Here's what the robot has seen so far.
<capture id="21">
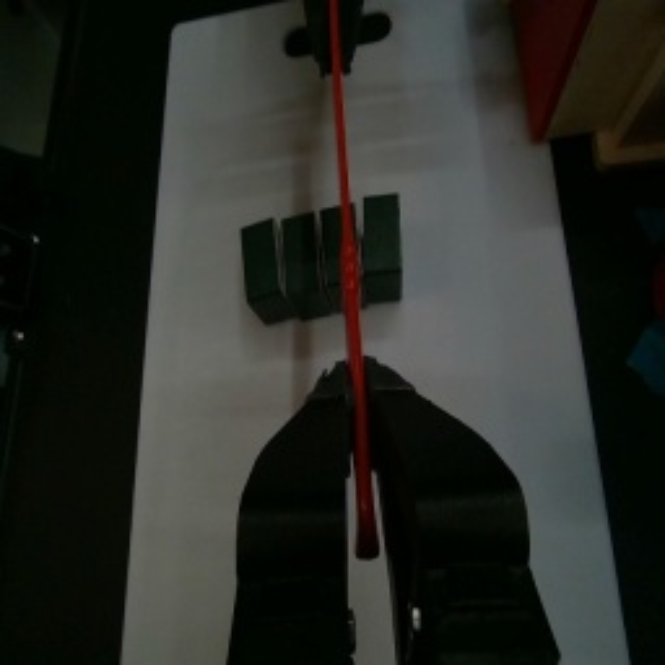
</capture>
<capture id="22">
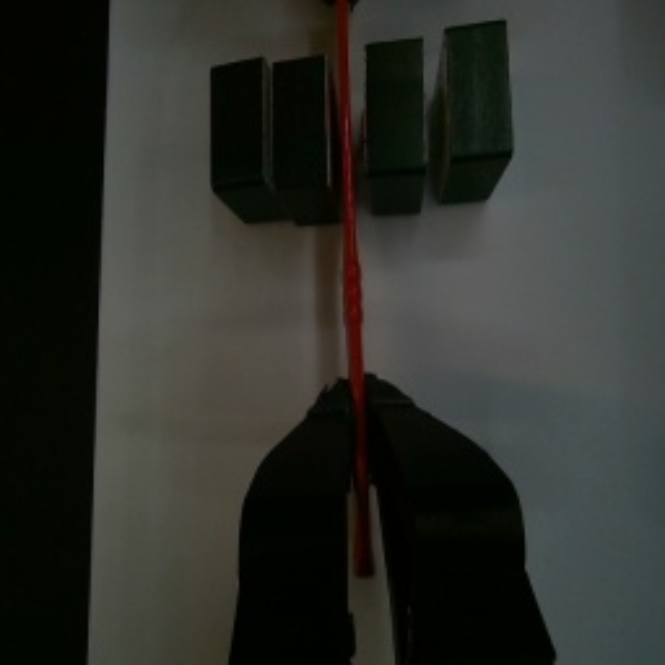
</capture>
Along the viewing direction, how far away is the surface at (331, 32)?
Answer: 19 centimetres
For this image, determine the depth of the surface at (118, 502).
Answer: 19 centimetres
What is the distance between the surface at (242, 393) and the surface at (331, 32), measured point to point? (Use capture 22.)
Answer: 13 centimetres
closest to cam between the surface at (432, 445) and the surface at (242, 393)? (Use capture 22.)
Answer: The surface at (432, 445)
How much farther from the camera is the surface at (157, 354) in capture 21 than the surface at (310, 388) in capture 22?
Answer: 8 centimetres
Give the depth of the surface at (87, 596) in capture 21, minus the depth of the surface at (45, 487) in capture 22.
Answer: 4 centimetres
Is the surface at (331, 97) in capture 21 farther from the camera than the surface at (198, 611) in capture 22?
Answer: Yes
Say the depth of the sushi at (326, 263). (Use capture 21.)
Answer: 22 centimetres
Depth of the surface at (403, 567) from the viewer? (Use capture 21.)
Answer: 10 centimetres
